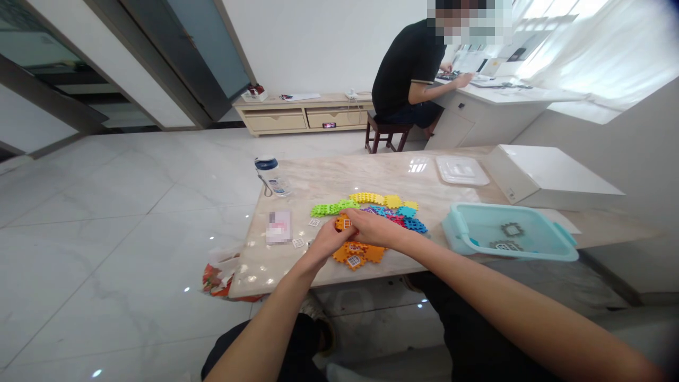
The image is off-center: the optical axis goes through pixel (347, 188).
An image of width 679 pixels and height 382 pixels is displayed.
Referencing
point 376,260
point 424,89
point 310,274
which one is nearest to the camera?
point 310,274

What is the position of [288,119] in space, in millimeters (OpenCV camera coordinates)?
(-603, -930, 1708)

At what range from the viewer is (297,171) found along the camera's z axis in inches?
31.44

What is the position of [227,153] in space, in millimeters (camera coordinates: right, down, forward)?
(-1147, -436, 1600)

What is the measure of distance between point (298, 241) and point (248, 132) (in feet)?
6.39

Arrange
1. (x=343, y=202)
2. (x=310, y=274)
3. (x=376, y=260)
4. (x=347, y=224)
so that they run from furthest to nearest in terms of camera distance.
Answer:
1. (x=343, y=202)
2. (x=376, y=260)
3. (x=347, y=224)
4. (x=310, y=274)

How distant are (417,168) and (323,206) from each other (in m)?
0.50

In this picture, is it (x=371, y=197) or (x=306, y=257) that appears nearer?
(x=306, y=257)

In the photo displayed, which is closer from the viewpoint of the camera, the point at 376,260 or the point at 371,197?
the point at 376,260

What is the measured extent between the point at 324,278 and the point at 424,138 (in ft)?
5.58

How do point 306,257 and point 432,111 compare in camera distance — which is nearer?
point 306,257

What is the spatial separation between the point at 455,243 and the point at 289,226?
50.4 centimetres

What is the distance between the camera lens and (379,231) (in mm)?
319

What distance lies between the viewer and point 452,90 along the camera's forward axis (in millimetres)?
945

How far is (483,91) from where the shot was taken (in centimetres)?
89.4

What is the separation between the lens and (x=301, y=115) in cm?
171.0

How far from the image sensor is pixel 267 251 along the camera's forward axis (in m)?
0.50

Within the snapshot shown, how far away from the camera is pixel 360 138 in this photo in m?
1.93

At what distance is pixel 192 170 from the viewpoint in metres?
1.47

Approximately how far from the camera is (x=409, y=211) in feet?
1.88

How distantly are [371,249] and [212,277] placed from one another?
2.117 feet

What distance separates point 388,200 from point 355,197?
12.7 cm

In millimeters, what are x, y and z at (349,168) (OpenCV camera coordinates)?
(7, -126, 809)
